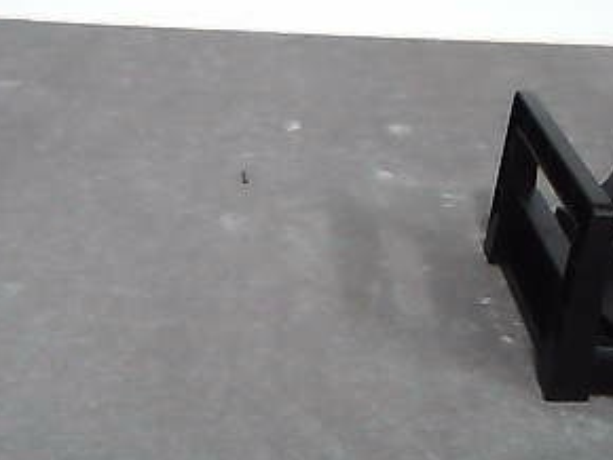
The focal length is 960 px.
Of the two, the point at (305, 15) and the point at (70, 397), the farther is the point at (305, 15).
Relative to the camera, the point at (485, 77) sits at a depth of 0.696 m.
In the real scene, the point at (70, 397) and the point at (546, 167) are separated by 0.202 m, point to point.
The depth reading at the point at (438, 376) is 0.366 m.
